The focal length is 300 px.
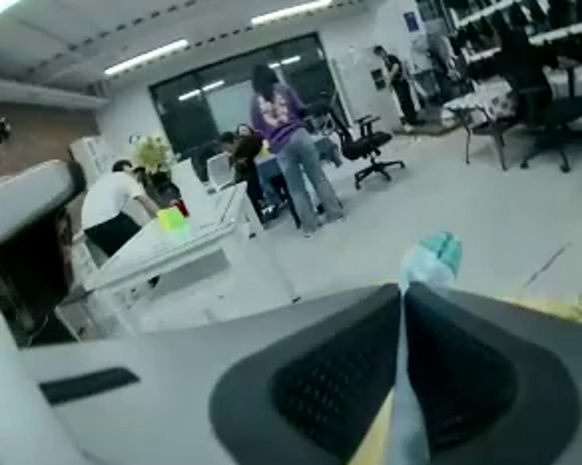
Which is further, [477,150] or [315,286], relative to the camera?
[477,150]

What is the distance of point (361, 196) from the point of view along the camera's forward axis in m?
3.22

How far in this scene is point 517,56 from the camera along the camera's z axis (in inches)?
65.00

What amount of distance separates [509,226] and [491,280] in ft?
1.54

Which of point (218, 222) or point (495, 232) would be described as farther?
point (495, 232)

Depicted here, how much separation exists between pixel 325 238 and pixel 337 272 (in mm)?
605

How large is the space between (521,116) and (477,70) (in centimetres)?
109.2

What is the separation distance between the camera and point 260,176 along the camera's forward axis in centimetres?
281.4

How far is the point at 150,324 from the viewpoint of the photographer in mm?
1201

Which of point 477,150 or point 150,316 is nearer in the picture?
point 150,316

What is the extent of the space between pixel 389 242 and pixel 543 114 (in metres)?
1.54

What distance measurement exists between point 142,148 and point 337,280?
4.762ft

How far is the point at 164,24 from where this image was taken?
3494 mm

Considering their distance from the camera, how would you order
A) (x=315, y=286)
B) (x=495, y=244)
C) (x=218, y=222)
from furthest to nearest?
(x=315, y=286) > (x=495, y=244) > (x=218, y=222)

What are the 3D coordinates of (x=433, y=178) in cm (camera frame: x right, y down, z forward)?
(137.7, -48.3, 271.3)

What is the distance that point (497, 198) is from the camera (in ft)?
6.08

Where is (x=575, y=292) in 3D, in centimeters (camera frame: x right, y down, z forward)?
(116.5, 36.3, 96.7)

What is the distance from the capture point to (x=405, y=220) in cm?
230.5

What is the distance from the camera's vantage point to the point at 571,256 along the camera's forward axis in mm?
1106

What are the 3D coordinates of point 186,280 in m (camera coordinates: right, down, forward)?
(-0.439, 0.207, 1.369)

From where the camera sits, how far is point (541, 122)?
62.53 inches

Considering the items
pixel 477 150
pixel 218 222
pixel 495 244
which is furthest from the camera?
pixel 477 150

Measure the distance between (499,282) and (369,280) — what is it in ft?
2.62
